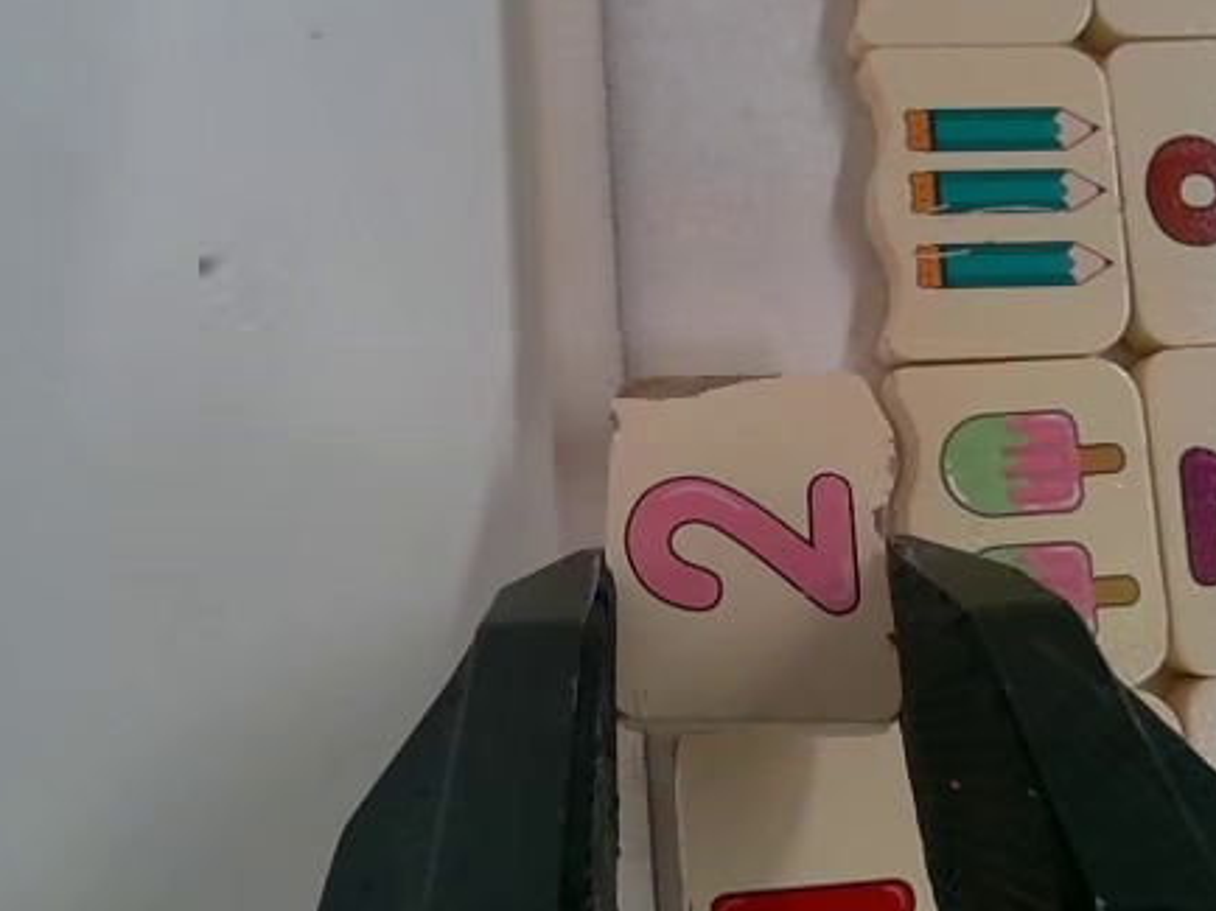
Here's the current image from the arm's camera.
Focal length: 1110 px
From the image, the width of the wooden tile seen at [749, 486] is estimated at 2.4 cm.
